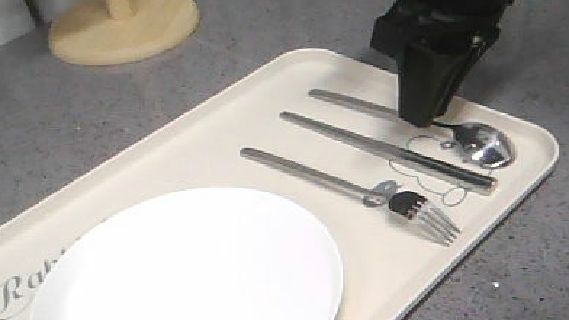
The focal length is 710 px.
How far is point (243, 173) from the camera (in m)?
0.530
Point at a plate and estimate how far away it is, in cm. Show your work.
Pixel: (215, 280)
Edges: (32, 307), (337, 307)
Apparent size = 337 - 32 = 305 px
Physical size ~ 18.2 cm
Depth = focal length * physical size / apparent size = 710 * 18.2 / 305 = 42.4 cm
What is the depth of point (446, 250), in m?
0.449
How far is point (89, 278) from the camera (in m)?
0.451
